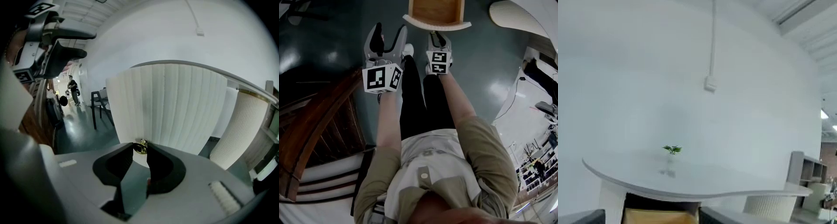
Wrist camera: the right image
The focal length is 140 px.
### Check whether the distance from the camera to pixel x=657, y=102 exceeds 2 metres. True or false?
False.

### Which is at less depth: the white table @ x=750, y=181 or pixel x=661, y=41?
pixel x=661, y=41

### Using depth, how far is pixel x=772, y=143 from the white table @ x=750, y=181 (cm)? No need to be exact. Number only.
42

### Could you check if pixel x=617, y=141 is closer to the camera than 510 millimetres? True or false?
False.

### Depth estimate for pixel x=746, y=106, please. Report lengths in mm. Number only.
1229

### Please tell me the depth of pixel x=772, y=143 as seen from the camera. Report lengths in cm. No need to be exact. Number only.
133

